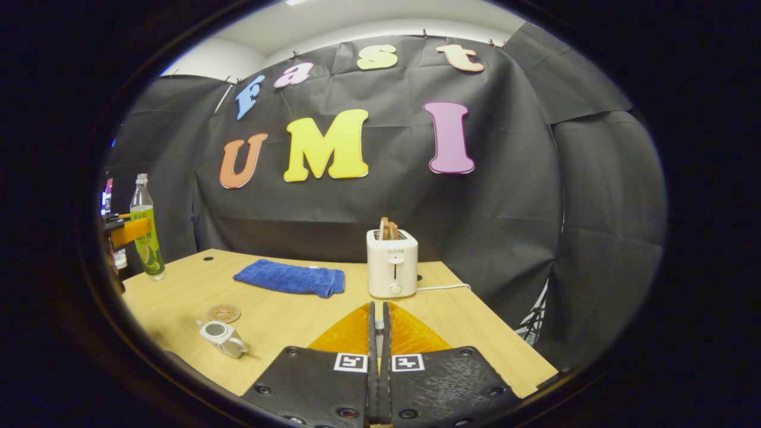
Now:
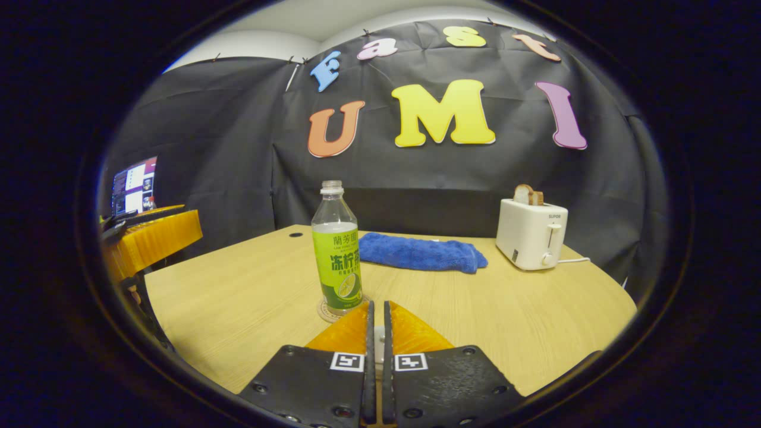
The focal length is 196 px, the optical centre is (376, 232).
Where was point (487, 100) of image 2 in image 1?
[369, 131]
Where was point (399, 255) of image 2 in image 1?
[272, 280]
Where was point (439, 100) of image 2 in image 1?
[323, 134]
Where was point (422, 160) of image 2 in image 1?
[304, 194]
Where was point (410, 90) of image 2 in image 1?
[302, 123]
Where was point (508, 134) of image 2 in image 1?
[382, 165]
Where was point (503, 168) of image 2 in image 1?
[372, 201]
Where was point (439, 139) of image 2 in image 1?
[318, 174]
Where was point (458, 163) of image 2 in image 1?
[333, 196]
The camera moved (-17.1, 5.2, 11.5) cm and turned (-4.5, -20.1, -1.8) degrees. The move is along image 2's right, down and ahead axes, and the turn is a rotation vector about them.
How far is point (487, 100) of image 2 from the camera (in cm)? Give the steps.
Match in image 1: (369, 131)
Lens distortion: too large to triangulate
Estimated depth ≈ 42.4 cm
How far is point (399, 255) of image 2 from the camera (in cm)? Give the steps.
Match in image 1: (272, 280)
Lens distortion: too large to triangulate
Estimated depth ≈ 46.2 cm
